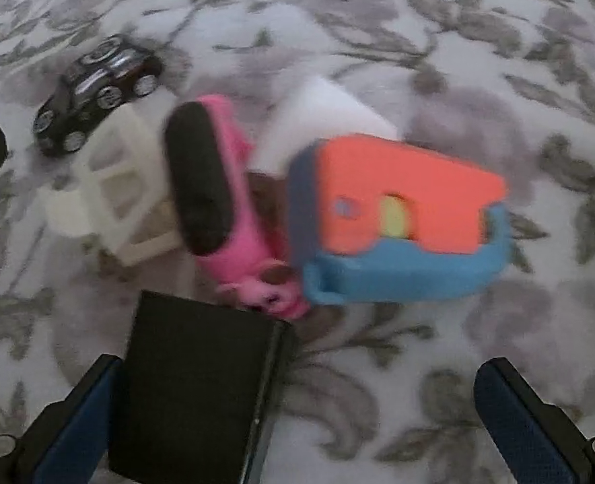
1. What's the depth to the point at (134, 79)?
About 17.4 cm
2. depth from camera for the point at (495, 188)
About 11.6 cm
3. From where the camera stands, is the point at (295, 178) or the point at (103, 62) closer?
The point at (295, 178)
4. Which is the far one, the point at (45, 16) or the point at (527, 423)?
The point at (45, 16)
